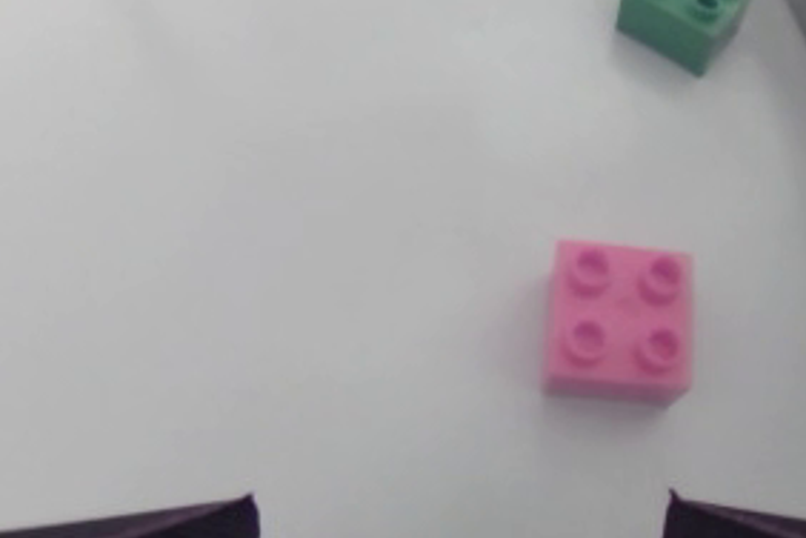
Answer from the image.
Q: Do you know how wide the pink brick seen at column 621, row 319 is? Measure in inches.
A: 1.3 in
